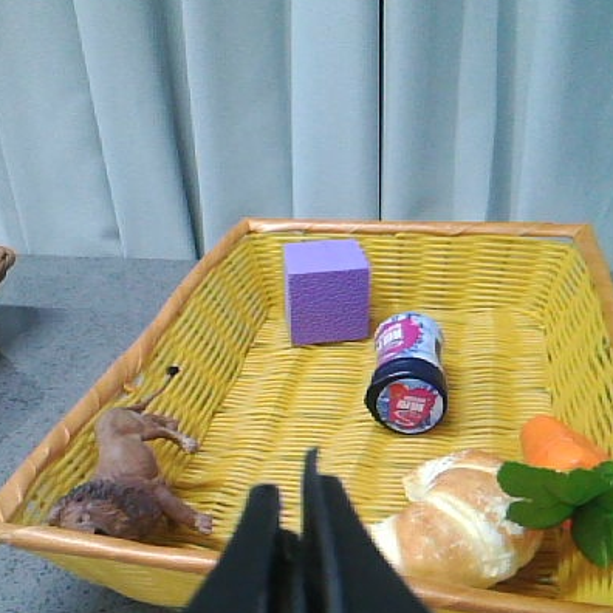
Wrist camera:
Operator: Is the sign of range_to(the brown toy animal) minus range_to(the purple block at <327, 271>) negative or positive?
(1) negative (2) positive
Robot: 1
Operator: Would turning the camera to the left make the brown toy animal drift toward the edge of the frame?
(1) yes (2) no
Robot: 2
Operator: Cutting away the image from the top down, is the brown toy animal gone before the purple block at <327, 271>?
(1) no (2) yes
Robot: 1
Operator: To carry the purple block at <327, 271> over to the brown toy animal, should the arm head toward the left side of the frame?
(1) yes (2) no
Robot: 1
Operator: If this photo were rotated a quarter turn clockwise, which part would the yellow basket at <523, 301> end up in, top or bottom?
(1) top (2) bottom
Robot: 2
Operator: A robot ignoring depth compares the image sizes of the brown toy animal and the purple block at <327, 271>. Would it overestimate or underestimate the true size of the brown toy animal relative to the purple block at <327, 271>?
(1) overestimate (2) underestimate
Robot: 1
